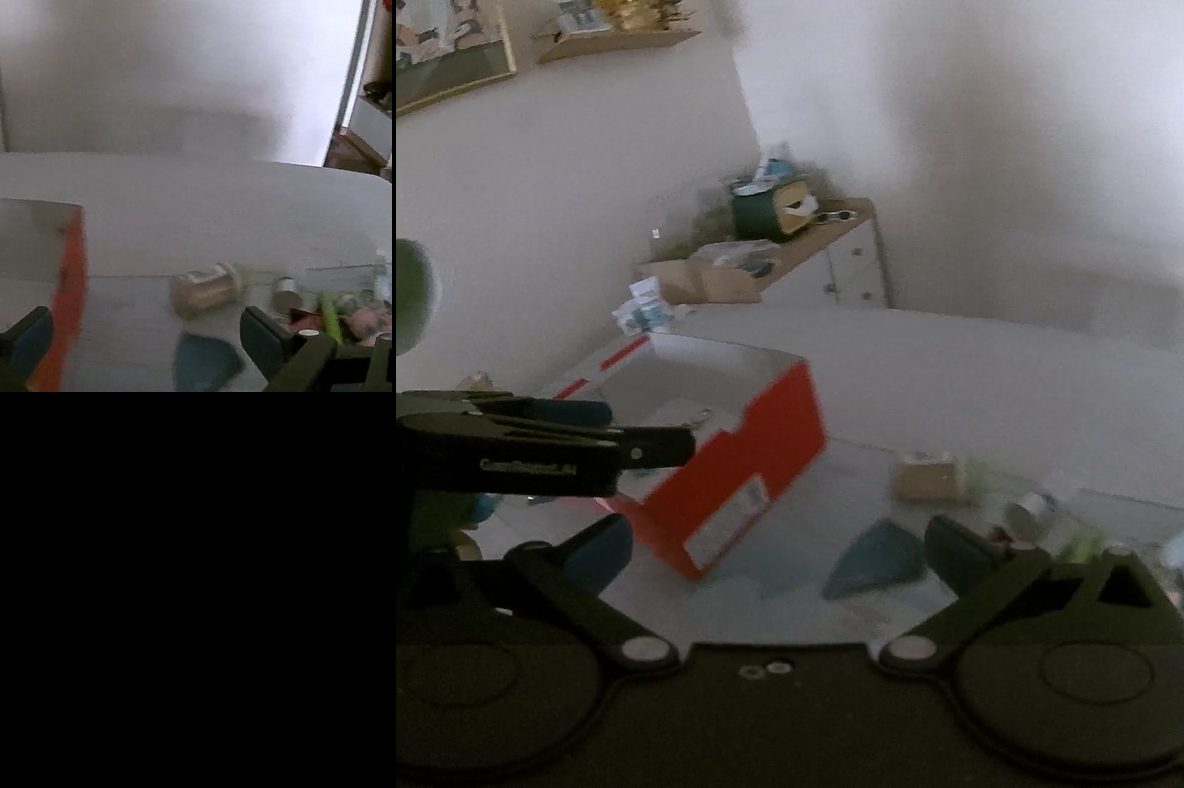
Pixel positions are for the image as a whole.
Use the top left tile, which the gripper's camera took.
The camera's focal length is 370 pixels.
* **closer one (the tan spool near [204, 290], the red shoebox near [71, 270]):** The red shoebox
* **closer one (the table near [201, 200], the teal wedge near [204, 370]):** The teal wedge
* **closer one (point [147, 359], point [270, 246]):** Point [147, 359]
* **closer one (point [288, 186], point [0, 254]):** Point [0, 254]
